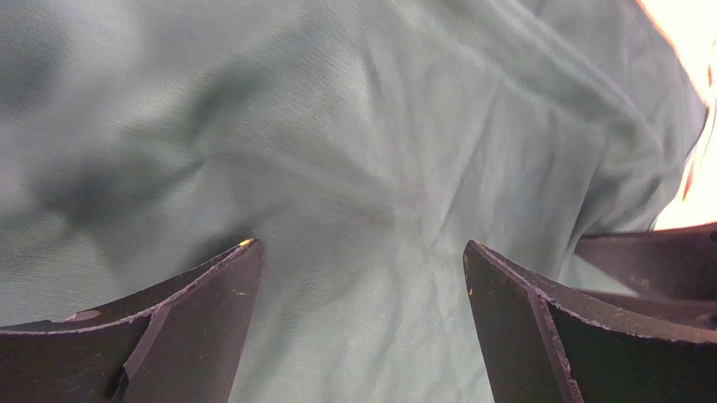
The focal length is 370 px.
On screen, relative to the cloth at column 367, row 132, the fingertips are lower.
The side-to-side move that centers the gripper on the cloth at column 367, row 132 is 0.2 centimetres to the right.
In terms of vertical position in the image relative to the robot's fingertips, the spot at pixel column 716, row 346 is further down.
